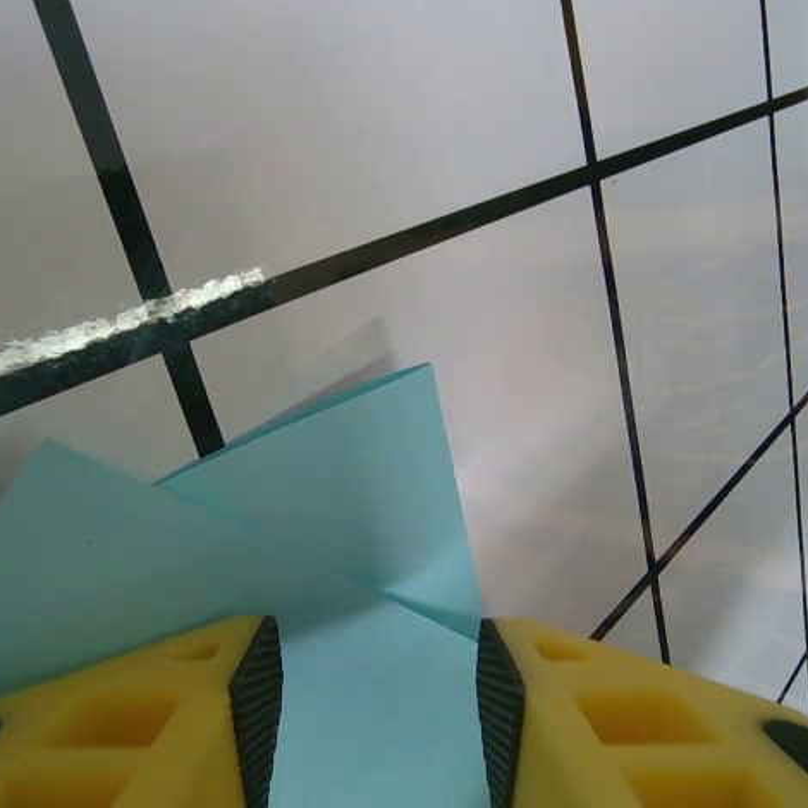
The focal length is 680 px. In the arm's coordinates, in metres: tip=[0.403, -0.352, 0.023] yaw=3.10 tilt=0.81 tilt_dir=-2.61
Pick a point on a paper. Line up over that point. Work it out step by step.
Paper: pixel (346, 482)
Spot straight below the gripper: (327, 623)
Offset right in the picture: about 0.004 m
Offset up in the picture: about 0.021 m
Picture right, in the arm's axes = (cos(yaw), sin(yaw)) = (cos(3.10), sin(3.10)) = (-0.999, 0.042)
Picture up, in the arm's axes = (-sin(yaw), cos(yaw)) = (-0.042, -0.999)
Move = offset right * picture right + offset up * picture up = 0.004 * (-0.999, 0.042) + 0.021 * (-0.042, -0.999) = (-0.005, -0.021) m
New position = tip + move = (0.403, -0.352) + (-0.005, -0.021) = (0.398, -0.373) m
Length of the move = sqrt((-0.005)^2 + (-0.021)^2) = 0.022 m
Lined up to begin with (within 0.02 m)? 0.022 >= 0.02, so no
